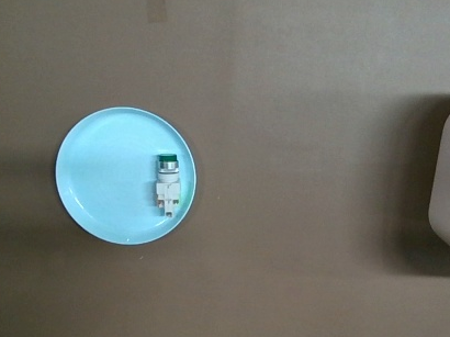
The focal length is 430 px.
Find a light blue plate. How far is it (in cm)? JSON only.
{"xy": [108, 154], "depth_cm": 56.8}
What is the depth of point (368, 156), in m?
0.574
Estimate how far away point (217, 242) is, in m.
0.604
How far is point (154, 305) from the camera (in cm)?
62.9
